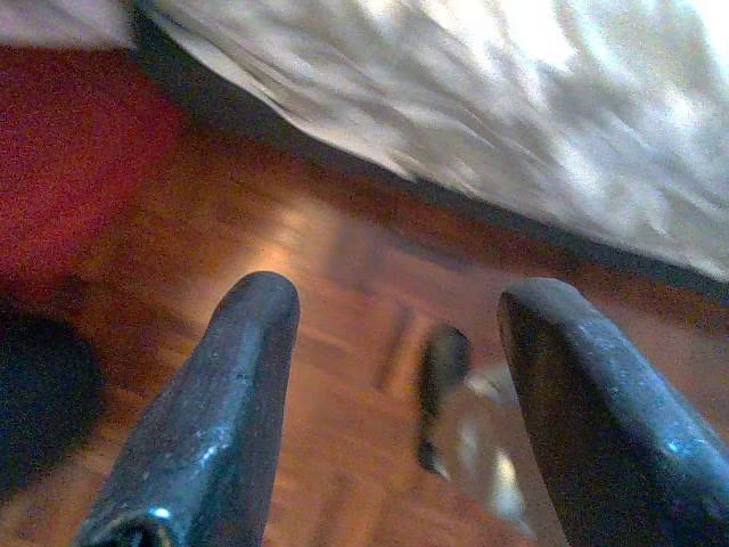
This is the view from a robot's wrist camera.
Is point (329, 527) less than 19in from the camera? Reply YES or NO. NO
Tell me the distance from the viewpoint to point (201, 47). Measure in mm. 383mm
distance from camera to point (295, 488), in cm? 65cm
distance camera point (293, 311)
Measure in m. 0.09m
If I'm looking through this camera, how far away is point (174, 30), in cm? 37cm
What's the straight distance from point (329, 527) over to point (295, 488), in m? 0.07m
